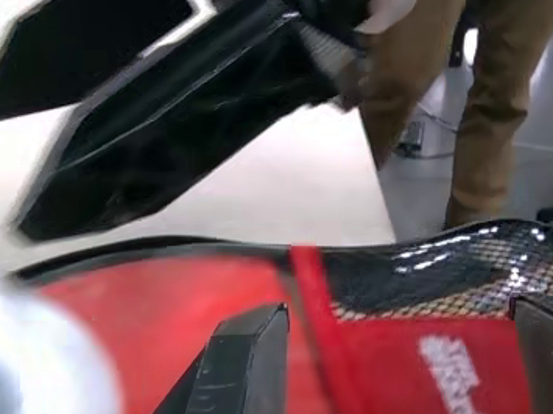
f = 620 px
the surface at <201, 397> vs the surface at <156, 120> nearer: The surface at <201, 397>
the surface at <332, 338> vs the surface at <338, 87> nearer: The surface at <338, 87>
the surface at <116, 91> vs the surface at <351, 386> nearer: The surface at <116, 91>
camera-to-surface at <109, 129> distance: 115 mm
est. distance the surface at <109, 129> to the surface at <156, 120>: 8 mm
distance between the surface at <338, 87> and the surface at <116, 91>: 49 mm
